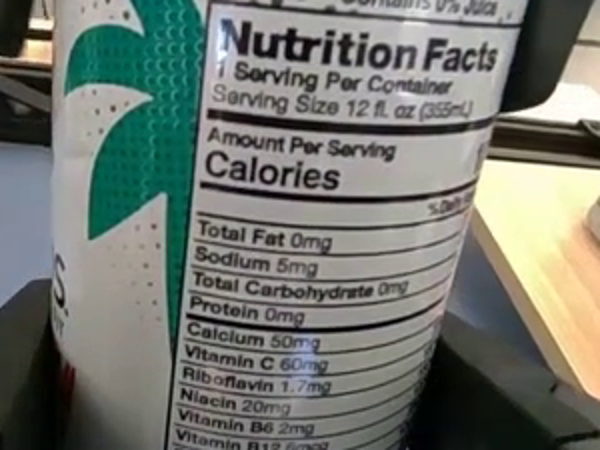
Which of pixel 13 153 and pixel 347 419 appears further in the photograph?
pixel 13 153

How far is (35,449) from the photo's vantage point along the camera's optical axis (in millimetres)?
73

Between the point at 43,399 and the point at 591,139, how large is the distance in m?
0.564

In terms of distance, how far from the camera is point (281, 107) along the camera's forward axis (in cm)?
6.3

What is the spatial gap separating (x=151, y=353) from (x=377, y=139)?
0.110 ft

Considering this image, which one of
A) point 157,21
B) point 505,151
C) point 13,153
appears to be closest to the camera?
point 157,21

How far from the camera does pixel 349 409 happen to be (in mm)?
77

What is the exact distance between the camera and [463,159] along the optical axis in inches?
2.95

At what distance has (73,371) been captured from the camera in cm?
7.8

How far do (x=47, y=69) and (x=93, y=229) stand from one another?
1.349 feet

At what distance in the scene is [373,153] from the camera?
0.067 meters

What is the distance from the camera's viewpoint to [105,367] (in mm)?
75

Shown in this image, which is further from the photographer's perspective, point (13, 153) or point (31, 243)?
point (13, 153)

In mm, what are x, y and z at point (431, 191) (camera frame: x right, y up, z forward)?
(13, 4, 73)

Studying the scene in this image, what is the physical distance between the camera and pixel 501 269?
38.2cm

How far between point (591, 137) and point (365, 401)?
545mm

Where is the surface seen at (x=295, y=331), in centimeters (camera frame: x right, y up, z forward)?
(-0.1, -1.1, 7.1)

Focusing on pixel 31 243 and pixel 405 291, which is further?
pixel 31 243

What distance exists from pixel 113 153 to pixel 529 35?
5.6 centimetres

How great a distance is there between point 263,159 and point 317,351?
22mm

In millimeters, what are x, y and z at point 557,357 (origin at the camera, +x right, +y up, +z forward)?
(121, -63, 339)

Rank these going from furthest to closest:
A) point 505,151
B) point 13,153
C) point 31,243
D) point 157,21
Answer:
point 505,151 > point 13,153 > point 31,243 > point 157,21

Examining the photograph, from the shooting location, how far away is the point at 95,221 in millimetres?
70
